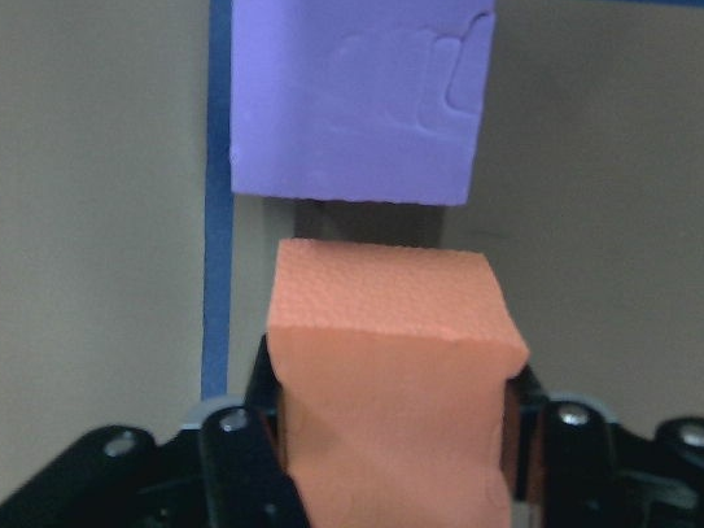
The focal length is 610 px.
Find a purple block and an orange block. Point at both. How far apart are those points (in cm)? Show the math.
Purple block: pixel (359, 66), depth ≈ 14.3 cm
Orange block: pixel (393, 361), depth ≈ 13.5 cm
Offset across the image ≈ 6.8 cm
Depth offset = 14.3 − 13.5 = 0.8 cm
Straight-line distance = √(offset across the image² + depth offset²) = √(6.8² + 0.8²) = 6.8 cm
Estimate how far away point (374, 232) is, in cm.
21.6
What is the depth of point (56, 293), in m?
0.22
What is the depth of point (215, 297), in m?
0.22
